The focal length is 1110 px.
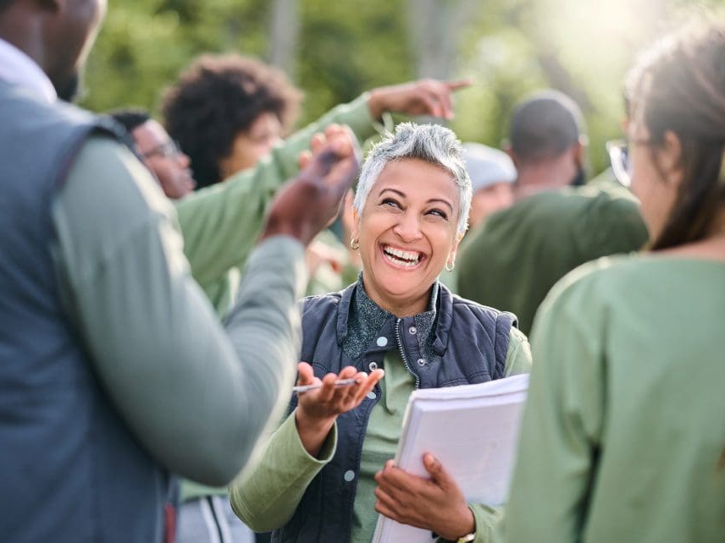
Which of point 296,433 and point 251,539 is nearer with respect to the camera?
point 296,433

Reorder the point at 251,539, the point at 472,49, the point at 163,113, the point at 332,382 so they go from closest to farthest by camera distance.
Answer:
the point at 332,382 → the point at 251,539 → the point at 163,113 → the point at 472,49

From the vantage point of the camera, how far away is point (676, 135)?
6.75 feet

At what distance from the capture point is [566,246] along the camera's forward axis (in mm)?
4815

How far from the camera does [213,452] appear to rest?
1.83 metres

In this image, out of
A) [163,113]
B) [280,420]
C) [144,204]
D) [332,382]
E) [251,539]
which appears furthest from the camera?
[163,113]

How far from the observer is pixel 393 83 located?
78.4 feet

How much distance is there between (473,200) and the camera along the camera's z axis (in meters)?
7.15

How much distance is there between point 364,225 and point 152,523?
1.48 m

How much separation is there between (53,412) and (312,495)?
1.24 metres

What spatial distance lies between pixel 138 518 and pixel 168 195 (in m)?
3.17

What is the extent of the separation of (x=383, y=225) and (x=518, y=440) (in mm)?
1186

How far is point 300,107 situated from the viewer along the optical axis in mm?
6254

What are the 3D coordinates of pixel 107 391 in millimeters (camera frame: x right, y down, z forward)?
(-416, 196, 1820)

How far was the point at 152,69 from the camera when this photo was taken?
20.9 metres

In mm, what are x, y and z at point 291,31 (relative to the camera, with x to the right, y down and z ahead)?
(-1329, -4515, 20906)

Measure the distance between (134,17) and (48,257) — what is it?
19.4m

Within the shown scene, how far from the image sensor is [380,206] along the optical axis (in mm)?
3228

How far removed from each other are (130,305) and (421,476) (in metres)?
1.18

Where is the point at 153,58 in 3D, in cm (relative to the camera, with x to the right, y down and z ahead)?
(-387, -395, 2062)

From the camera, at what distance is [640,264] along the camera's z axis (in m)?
2.02

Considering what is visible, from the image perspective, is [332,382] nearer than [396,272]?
Yes
